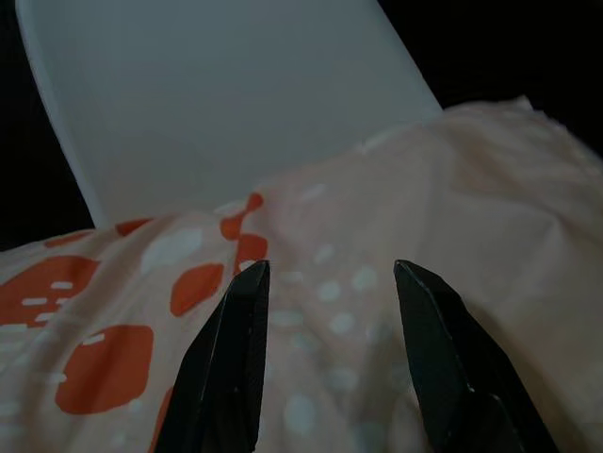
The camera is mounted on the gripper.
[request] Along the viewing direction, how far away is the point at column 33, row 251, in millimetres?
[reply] 300mm.
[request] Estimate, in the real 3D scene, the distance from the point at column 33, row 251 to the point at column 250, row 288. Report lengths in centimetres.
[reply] 29.0cm.
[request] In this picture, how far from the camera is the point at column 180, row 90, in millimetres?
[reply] 371mm.
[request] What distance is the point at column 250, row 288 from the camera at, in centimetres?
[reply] 9.1cm.
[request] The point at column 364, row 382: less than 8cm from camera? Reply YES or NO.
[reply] NO.
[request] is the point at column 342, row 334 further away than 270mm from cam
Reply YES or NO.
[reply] NO.
